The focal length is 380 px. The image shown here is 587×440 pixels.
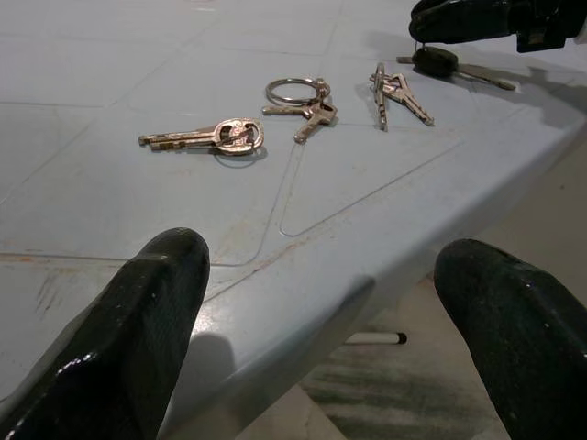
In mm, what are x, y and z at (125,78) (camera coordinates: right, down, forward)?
(-113, -93, 247)

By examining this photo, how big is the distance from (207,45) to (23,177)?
0.189 metres

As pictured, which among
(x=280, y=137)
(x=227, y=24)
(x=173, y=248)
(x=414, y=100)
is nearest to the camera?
(x=173, y=248)

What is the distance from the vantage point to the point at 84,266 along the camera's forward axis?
13.2cm

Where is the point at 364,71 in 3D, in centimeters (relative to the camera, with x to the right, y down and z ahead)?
(5.1, -11.0, 28.0)

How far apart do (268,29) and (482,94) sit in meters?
0.194

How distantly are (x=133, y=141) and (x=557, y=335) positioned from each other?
0.191 metres

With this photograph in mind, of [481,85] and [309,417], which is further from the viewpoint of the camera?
[309,417]

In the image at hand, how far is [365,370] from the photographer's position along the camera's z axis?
867mm

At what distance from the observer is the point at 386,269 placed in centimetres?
14.5

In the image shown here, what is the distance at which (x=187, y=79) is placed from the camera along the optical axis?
0.826 feet

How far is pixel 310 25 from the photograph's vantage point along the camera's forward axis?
35.5 centimetres

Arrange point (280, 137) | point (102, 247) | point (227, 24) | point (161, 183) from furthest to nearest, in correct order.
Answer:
1. point (227, 24)
2. point (280, 137)
3. point (161, 183)
4. point (102, 247)

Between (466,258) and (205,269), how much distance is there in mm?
66

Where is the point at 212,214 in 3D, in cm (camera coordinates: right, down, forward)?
(-3.5, -0.2, 15.7)

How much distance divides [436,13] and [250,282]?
0.825ft

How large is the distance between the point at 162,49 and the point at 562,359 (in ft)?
1.026

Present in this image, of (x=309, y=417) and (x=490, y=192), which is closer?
(x=490, y=192)

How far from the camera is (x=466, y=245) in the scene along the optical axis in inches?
3.67

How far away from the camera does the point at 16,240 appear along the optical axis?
0.138m

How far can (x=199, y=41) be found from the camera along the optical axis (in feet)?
1.009

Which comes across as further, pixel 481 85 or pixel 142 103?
pixel 481 85

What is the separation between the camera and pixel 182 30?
0.325 meters
